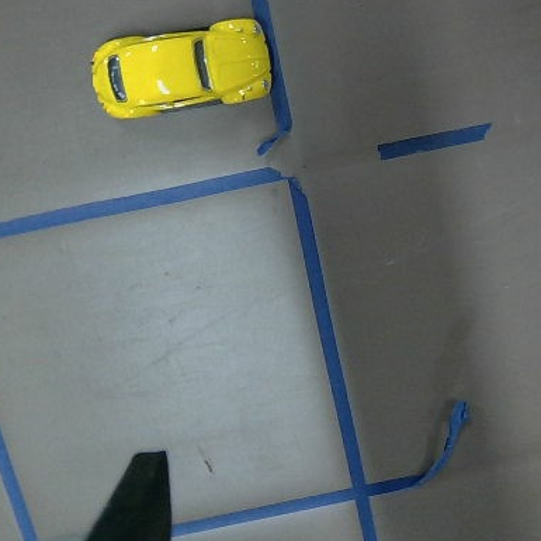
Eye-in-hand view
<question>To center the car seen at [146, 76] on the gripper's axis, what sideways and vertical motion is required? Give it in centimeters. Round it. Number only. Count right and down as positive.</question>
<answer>(-11, -12)</answer>
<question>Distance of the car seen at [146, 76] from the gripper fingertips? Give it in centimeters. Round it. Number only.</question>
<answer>28</answer>
